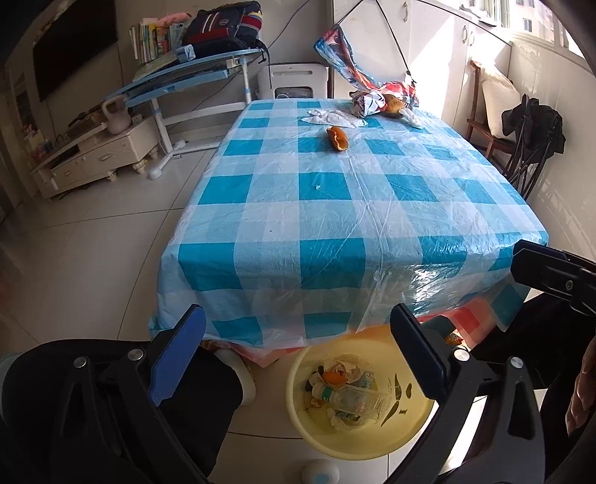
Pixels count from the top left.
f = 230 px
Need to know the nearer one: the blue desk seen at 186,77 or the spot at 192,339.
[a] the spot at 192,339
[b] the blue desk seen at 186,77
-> a
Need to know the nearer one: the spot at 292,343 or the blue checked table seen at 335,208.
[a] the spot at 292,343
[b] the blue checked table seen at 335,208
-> b
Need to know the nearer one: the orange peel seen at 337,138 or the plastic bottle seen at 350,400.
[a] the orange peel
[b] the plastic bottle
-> a
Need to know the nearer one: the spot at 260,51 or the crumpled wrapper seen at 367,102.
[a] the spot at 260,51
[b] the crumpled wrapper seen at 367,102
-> b
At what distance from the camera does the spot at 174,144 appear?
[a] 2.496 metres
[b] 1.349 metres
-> b
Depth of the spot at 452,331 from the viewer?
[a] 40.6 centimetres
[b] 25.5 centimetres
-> a
